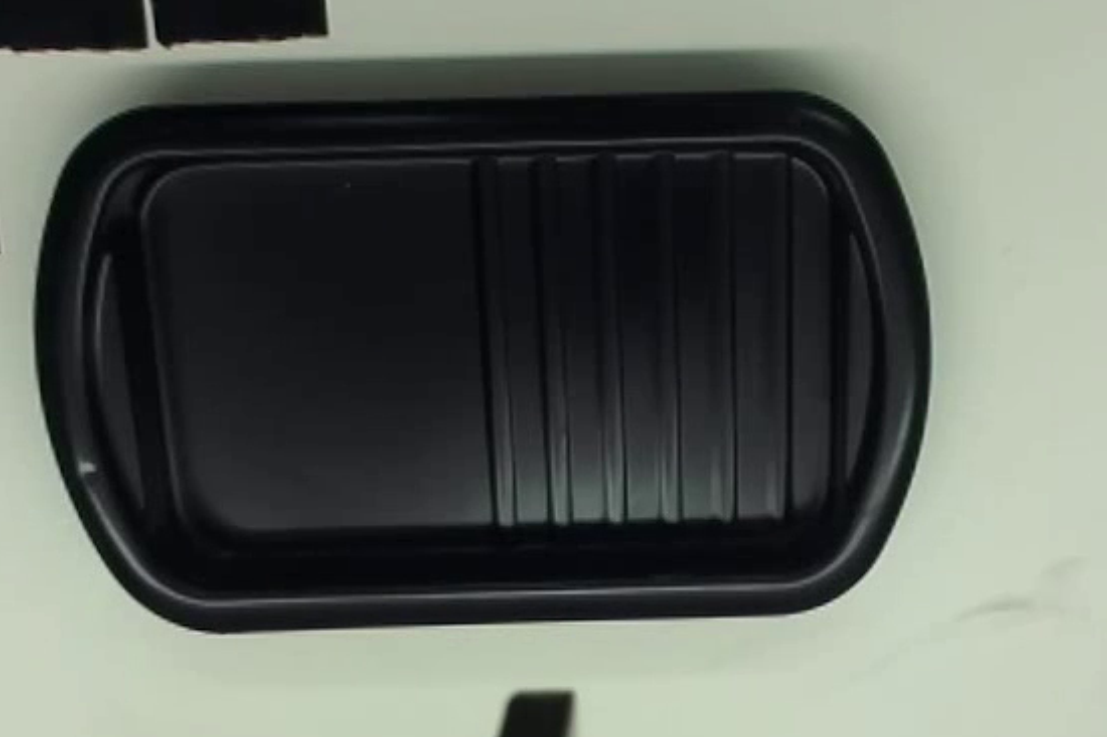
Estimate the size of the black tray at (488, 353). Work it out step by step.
Actual span ≈ 25.5 cm
Edges: (41, 372), (926, 352)
Span in pixels = √((926 - 41)² + (372 - 352)²) = 885 px
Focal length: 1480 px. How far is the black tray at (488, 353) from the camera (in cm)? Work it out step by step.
Depth = focal length · actual span / span in pixels = 1480 · 25.5 / 885 = 42.6 cm
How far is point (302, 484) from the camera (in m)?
0.455
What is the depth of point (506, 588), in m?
0.448
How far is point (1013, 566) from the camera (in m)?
0.474
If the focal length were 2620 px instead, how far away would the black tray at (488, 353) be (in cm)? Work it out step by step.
Depth = focal length · actual span / span in pixels = 2620 · 25.5 / 885 = 75.5 cm
